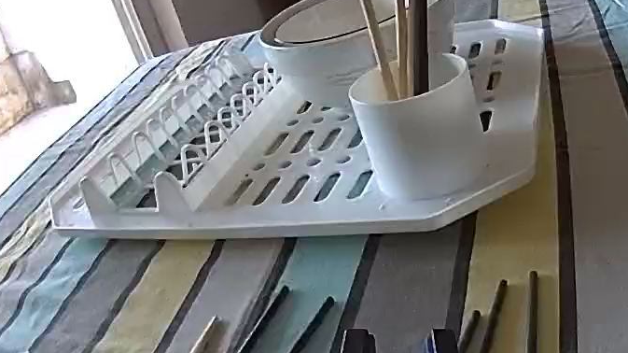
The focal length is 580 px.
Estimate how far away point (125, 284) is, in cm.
33.4
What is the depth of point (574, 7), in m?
0.533
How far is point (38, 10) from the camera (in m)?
2.553
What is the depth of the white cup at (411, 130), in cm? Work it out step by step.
Actual size ≈ 6.2 cm
Edge pixels: (365, 143), (478, 114)
Size in pixels = √((478 - 365)² + (143 - 114)²) = 117 px
Distance = focal length · actual size / size in pixels = 580 · 6.2 / 117 = 30.7 cm
